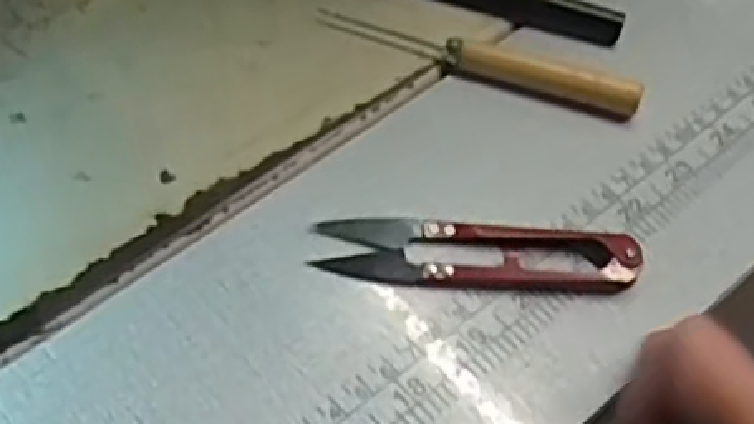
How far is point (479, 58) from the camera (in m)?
0.34
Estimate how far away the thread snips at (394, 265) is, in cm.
30.1
